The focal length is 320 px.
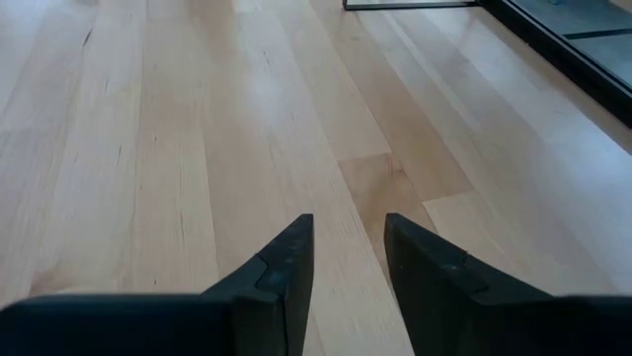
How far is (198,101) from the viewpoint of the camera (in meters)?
0.28

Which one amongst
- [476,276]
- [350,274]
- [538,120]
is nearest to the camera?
[476,276]

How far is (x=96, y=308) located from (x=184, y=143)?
227 mm

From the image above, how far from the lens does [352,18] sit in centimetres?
39.3

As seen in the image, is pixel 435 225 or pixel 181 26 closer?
pixel 435 225

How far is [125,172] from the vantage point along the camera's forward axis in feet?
0.74

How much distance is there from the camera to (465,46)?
14.97 inches

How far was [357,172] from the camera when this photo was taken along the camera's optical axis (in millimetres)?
246

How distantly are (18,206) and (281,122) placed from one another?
0.18 metres

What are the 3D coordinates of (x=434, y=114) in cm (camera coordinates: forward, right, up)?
(29.8, 11.0, 6.0)

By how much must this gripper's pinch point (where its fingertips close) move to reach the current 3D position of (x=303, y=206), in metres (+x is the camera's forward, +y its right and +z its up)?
(0.114, -0.019, 0.000)

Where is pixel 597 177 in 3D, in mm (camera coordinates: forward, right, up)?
(271, 238, 1)

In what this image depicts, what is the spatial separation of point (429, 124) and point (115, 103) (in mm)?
267

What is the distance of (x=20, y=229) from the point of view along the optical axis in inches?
7.55

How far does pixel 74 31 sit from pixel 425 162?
1.182ft

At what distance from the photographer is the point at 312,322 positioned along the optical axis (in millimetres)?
177

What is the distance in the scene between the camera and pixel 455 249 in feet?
0.25

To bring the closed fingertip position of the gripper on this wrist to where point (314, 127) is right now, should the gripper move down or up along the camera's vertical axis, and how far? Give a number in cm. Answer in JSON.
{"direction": "up", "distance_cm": 6.2}

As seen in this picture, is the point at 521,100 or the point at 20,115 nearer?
the point at 20,115

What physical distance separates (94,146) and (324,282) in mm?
192

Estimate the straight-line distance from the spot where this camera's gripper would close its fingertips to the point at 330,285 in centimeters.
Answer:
9.3

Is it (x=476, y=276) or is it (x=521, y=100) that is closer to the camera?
(x=476, y=276)

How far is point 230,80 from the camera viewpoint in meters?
0.30

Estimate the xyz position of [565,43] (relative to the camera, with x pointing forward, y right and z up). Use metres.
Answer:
(0.367, 0.286, 0.155)

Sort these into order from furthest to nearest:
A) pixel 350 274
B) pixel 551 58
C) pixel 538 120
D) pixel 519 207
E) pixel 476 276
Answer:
pixel 551 58 → pixel 538 120 → pixel 519 207 → pixel 350 274 → pixel 476 276

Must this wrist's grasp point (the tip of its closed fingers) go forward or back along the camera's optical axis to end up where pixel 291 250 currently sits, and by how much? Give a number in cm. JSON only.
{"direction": "back", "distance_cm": 3.1}

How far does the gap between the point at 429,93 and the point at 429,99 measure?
0.034 ft
